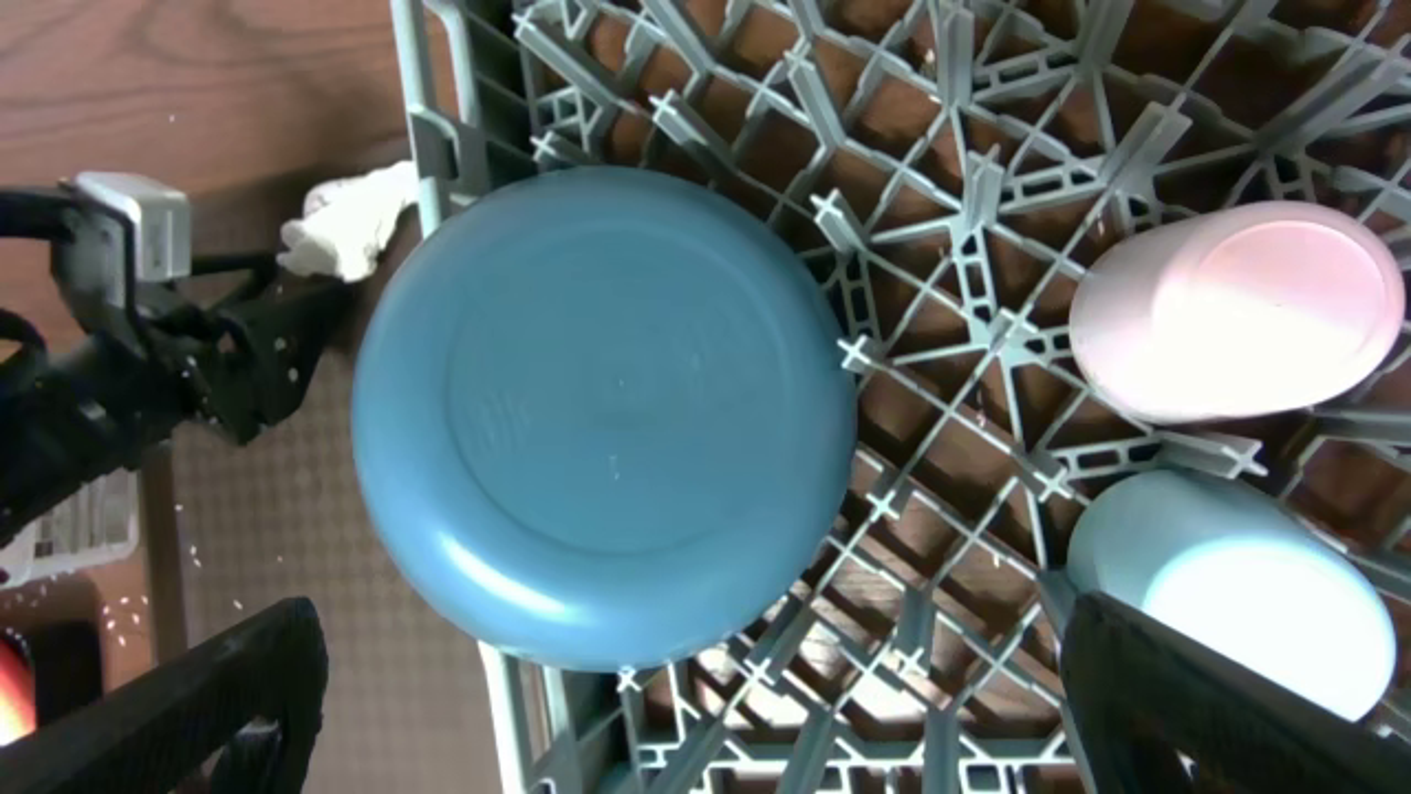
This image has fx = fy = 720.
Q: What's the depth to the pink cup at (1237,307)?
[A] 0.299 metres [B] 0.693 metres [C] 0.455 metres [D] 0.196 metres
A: [D]
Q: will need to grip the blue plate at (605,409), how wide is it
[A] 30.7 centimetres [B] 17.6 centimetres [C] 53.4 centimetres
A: [B]
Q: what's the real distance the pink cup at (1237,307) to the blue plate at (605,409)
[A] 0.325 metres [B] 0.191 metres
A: [B]
